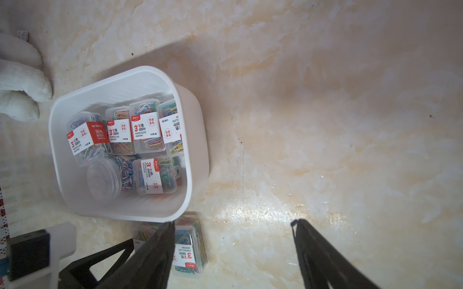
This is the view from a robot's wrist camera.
How far does the arm still need to advance before the fingertips are even with the white storage box @ column 126, row 87? Report lengths in centimeters. Use a full sentence.
=> Along the gripper's pointing direction, the white storage box @ column 126, row 87 lies ahead of the fingertips by 15.2cm.
How should I move, left or right, to get my gripper in line with the white storage box @ column 126, row 87? Use a full sentence.
=> To center on the white storage box @ column 126, row 87, the arm must translate left.
For alignment with the white storage box @ column 126, row 87, how much vertical motion in the tool frame does the gripper need? Report lengths in centimeters. Use a full sentence.
=> The up/down move of the end effector in its own frame that lines it up with the white storage box @ column 126, row 87 is 5.4cm up.
